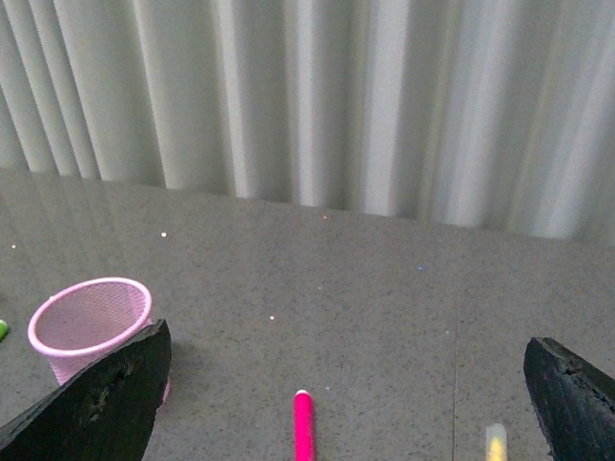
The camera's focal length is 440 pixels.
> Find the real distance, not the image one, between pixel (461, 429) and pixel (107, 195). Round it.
Estimated: 66 centimetres.
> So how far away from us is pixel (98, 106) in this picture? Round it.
73 centimetres, roughly.
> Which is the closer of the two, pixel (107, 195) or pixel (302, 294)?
The closer one is pixel (302, 294).
